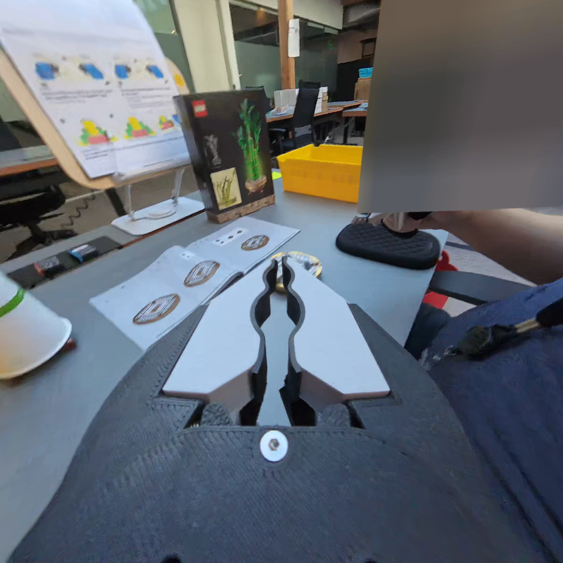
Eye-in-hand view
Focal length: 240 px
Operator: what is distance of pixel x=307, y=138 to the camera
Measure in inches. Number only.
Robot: 106
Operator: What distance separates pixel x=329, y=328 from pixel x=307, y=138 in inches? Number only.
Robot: 122
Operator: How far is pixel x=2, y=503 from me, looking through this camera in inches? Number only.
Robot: 8
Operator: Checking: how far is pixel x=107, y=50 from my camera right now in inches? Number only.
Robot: 19
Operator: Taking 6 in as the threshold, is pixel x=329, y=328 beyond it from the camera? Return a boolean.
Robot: false
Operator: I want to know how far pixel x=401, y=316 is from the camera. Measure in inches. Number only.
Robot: 13
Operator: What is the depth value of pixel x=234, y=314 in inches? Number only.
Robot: 4
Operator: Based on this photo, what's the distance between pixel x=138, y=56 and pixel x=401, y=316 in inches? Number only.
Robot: 29
